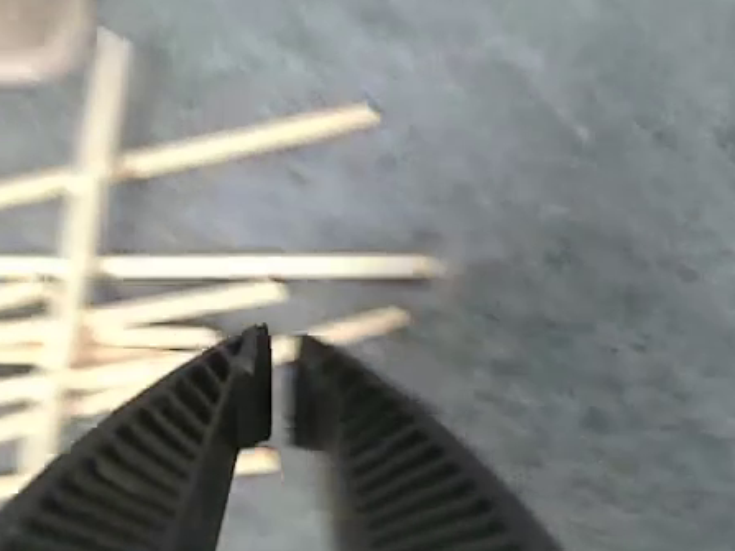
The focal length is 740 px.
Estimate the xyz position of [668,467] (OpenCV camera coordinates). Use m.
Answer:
(0.072, 0.046, 0.187)

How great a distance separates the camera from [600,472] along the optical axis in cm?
18.7

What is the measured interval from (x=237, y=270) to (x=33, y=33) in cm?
9.0

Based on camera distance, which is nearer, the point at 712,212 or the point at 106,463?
the point at 106,463

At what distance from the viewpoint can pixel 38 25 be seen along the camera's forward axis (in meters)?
0.200

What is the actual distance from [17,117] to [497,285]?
0.472ft

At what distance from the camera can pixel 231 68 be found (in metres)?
0.208

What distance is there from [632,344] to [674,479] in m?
0.033

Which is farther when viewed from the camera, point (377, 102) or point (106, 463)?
point (377, 102)

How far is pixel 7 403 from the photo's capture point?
194 millimetres

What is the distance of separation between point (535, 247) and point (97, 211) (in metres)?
0.115

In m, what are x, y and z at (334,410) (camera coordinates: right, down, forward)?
(-0.005, 0.020, 0.110)

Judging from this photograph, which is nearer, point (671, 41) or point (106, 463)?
point (106, 463)

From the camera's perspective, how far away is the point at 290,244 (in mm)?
200

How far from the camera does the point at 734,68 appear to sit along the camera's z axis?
20.3 centimetres

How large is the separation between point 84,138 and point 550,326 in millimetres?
138

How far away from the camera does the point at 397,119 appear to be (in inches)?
8.03

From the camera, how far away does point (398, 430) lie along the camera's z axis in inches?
4.14

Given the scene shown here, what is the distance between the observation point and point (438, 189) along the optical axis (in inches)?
7.89

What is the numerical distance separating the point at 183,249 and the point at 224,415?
0.325 ft

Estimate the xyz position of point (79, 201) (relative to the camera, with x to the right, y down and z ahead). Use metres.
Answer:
(-0.075, -0.019, 0.189)
